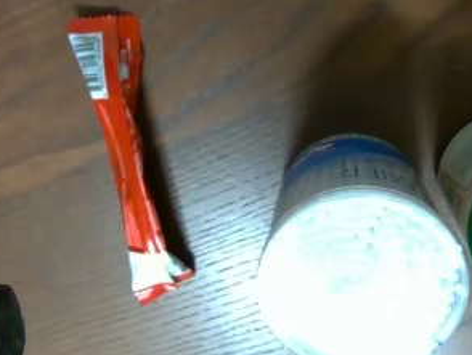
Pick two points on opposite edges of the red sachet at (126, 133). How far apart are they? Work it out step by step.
True size ~ 14.9 cm
Edge pixels: (101, 16), (161, 294)
Size in the image = sqrt((161 - 101)**2 + (294 - 16)**2) = 284 px
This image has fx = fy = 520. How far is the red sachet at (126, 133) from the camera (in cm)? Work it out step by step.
Distance = focal length * true size / size in the image = 520 * 14.9 / 284 = 27.3 cm
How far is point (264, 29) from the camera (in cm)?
25.2
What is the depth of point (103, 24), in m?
0.25
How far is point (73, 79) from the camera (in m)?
0.27
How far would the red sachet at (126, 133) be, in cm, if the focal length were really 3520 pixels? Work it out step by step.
Distance = focal length * true size / size in the image = 3520 * 14.9 / 284 = 184.7 cm
